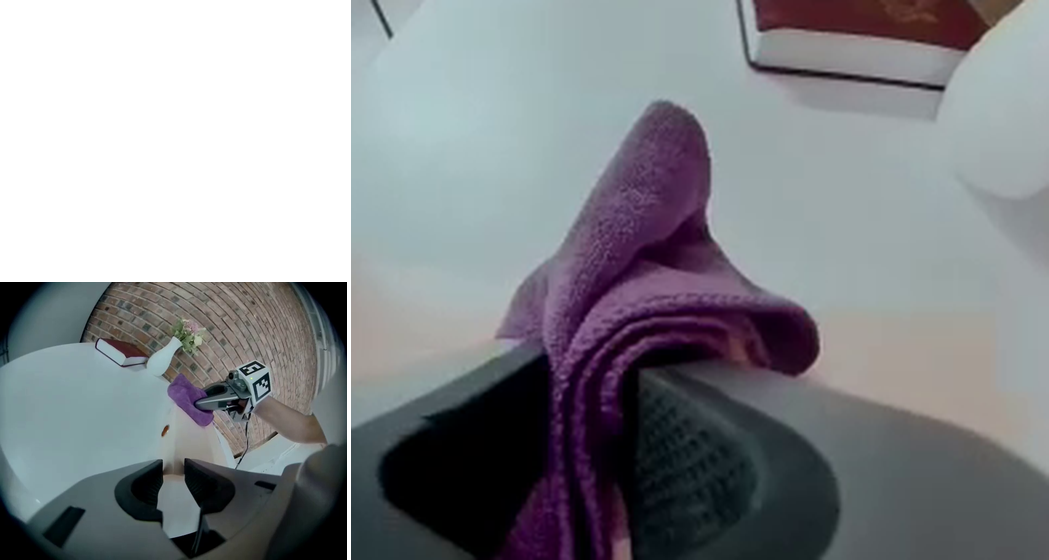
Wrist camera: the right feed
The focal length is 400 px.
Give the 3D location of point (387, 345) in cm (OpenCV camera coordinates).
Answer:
(-12.0, 3.5, 13.6)

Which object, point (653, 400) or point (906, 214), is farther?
point (906, 214)

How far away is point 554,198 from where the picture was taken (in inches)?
9.46

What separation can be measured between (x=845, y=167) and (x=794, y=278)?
93 mm

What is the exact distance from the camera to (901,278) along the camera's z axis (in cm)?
25.2

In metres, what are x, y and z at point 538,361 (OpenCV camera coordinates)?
(-0.039, 0.022, 0.100)

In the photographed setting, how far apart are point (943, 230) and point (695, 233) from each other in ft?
0.716

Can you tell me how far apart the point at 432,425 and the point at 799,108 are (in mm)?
302

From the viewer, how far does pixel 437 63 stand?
268 millimetres

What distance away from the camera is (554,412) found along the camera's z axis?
104 mm

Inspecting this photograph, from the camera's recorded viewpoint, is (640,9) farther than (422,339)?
Yes

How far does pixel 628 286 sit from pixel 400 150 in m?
0.252

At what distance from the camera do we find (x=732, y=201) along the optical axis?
0.257 metres

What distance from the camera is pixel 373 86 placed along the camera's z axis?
249mm

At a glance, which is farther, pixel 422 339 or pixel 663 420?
pixel 422 339

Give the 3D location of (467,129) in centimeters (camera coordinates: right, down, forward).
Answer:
(-17.0, -10.4, 24.8)

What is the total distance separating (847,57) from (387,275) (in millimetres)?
341

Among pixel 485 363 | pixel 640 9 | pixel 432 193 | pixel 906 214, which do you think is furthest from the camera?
pixel 640 9

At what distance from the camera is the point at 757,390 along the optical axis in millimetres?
93

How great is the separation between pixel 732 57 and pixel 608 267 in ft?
0.896

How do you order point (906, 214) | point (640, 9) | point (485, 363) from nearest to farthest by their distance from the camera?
point (485, 363)
point (906, 214)
point (640, 9)

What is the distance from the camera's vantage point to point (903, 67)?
30.1 centimetres

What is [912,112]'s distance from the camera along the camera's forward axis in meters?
0.306
